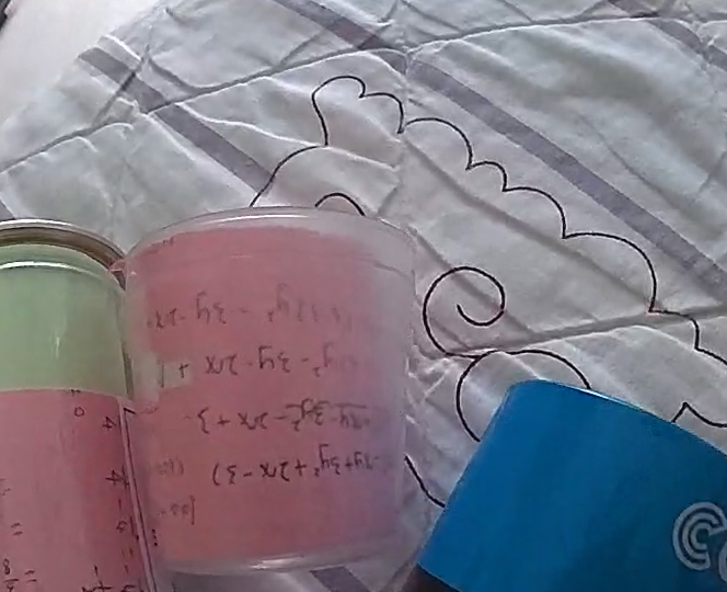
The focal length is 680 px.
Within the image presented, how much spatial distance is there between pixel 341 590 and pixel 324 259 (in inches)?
3.31

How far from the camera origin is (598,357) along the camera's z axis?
166 mm

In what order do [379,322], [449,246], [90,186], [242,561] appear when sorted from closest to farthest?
[242,561] < [379,322] < [449,246] < [90,186]

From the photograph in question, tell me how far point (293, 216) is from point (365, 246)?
0.018 m

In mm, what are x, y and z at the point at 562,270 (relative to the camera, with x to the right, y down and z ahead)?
(53, -8, 177)

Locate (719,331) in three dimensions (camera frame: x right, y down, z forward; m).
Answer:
(0.093, 0.007, 0.160)

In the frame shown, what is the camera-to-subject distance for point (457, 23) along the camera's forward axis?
0.219m

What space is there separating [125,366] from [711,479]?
0.128m

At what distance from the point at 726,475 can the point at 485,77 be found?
152 millimetres

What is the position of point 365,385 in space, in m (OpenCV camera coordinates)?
(0.000, 0.018, 0.138)

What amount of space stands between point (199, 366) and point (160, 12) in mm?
197

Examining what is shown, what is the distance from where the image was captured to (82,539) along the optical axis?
131 mm

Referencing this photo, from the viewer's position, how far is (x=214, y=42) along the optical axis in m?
0.243

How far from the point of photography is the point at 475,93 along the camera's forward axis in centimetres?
20.5

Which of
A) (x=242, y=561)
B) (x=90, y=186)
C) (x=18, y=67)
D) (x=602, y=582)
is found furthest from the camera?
(x=18, y=67)

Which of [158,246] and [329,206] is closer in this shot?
[158,246]

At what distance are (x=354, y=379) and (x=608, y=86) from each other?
0.419ft

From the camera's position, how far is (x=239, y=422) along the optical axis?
126mm

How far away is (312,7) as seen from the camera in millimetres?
237

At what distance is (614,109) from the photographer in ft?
0.630

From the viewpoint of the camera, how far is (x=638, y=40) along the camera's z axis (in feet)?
0.658

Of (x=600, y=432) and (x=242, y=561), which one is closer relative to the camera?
(x=600, y=432)
